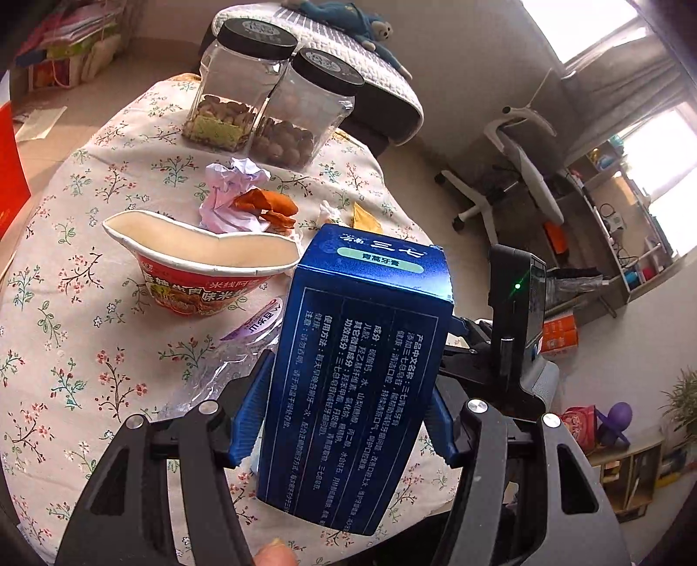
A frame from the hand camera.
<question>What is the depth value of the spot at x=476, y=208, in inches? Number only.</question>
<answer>48.5</answer>
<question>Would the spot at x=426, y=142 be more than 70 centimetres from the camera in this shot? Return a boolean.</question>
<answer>True</answer>
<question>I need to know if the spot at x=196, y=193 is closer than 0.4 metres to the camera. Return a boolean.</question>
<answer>True</answer>
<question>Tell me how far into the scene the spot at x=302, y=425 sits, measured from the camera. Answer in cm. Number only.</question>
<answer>9.2</answer>
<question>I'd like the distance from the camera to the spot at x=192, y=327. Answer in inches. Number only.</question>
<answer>8.2</answer>
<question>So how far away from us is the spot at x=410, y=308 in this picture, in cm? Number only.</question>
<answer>8.7</answer>
